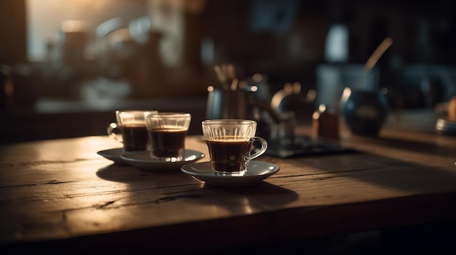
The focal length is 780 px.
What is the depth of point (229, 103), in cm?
134.7
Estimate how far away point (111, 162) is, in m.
1.14
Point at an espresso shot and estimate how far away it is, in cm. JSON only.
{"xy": [167, 135], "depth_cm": 107.4}
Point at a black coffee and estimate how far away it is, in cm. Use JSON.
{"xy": [229, 154], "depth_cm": 97.8}
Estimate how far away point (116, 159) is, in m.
1.11
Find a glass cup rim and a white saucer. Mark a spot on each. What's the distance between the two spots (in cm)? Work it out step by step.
Glass cup rim: at (228, 121), depth ≈ 98.8 cm
White saucer: at (219, 180), depth ≈ 94.4 cm
Gap across the image ≈ 7.2 cm
Depth gap = 98.8 - 94.4 = 4.4 cm
Total distance = √(gap across the image² + depth gap²) = √(7.2² + 4.4²) = 8.4 cm
